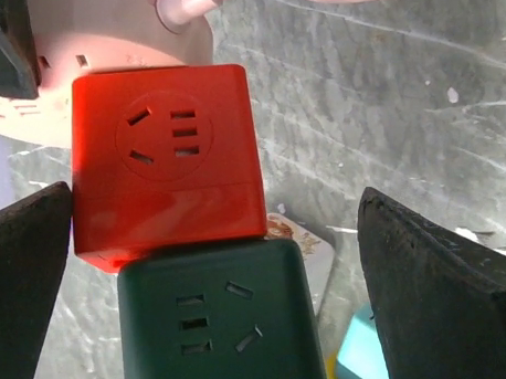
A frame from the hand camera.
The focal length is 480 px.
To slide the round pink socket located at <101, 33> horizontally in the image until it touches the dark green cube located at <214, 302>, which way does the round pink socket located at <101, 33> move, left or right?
Right

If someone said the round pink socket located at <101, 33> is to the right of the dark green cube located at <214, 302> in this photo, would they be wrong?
Yes

